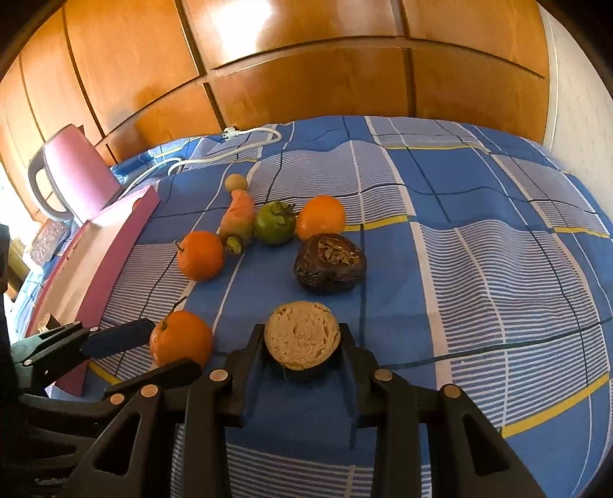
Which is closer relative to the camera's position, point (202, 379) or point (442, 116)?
point (202, 379)

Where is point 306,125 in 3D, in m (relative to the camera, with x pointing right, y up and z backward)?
(0.010, 0.244, -0.354)

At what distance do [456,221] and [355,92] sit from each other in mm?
339

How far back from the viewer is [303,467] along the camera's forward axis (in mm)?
78

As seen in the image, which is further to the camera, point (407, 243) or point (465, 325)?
point (407, 243)

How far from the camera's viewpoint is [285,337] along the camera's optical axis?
0.324ft

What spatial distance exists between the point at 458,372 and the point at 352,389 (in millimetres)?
59

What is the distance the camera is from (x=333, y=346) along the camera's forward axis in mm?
94

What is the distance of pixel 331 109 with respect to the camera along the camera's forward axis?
14.67 inches

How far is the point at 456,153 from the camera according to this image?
8.83 inches

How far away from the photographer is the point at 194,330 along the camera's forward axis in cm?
11.5

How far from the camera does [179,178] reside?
304 millimetres

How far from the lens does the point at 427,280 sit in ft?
0.42

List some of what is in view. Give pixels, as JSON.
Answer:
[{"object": "pink kettle", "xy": [75, 172]}]

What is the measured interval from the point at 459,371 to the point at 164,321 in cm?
15.5

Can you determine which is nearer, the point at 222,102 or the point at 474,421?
the point at 474,421

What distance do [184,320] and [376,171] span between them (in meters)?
0.21

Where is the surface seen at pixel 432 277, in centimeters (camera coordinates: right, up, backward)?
(8.2, -0.6, -13.0)
